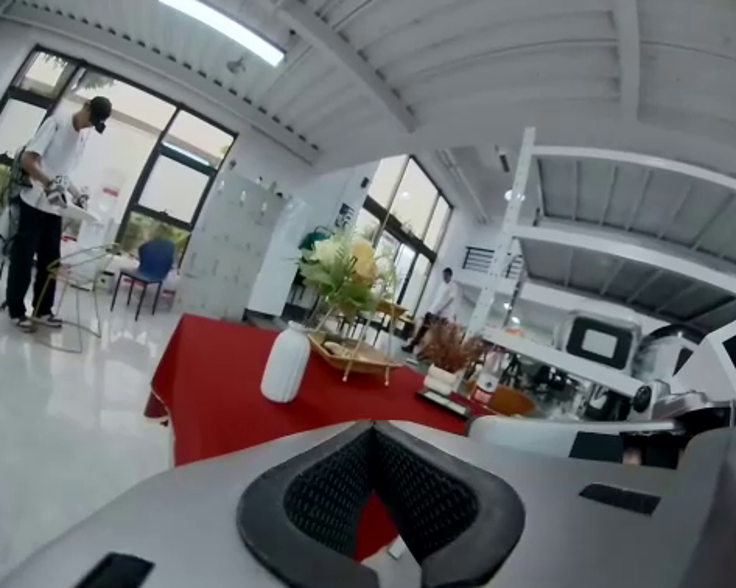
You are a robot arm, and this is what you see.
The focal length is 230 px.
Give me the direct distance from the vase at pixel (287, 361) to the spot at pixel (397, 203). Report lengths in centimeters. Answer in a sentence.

The spot at pixel (397, 203) lies at a distance from the vase at pixel (287, 361) of about 566.3 centimeters.

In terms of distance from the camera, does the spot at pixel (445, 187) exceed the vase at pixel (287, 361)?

yes

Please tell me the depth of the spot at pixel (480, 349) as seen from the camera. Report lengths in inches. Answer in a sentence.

From the viewpoint of this photo, the spot at pixel (480, 349) is 27.3 inches away.

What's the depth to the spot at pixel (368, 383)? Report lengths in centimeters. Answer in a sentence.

The spot at pixel (368, 383) has a depth from the camera of 56.5 centimeters.

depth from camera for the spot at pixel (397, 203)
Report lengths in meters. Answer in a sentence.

The spot at pixel (397, 203) appears at a camera distance of 5.444 meters.

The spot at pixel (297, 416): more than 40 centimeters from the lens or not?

no

